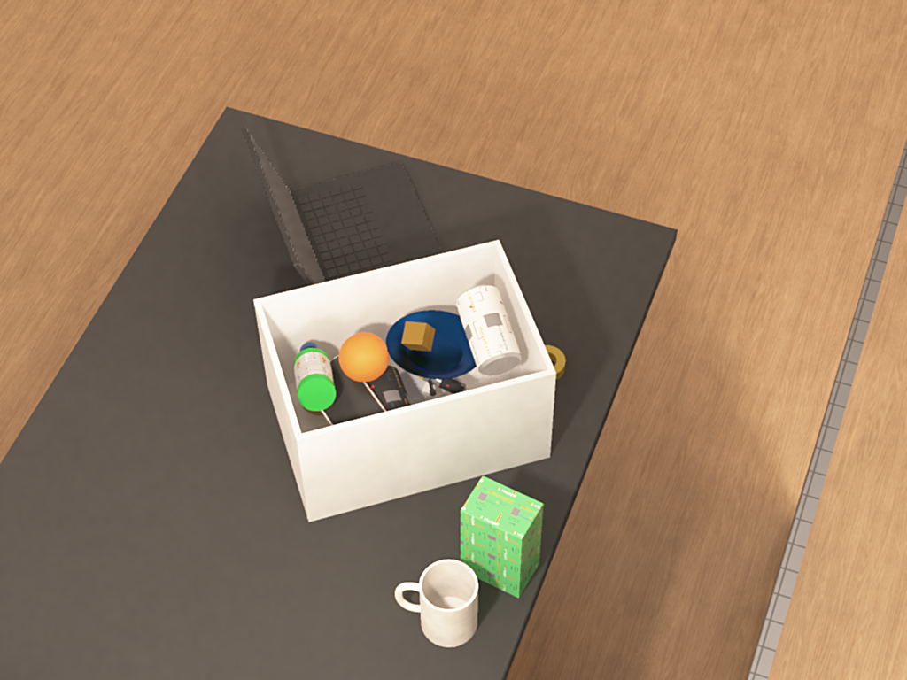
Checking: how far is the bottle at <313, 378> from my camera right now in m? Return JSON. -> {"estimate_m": 2.44}
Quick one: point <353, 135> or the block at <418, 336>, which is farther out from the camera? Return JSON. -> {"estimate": "point <353, 135>"}
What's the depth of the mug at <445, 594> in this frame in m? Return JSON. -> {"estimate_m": 2.43}
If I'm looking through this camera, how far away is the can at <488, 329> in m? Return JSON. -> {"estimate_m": 2.45}
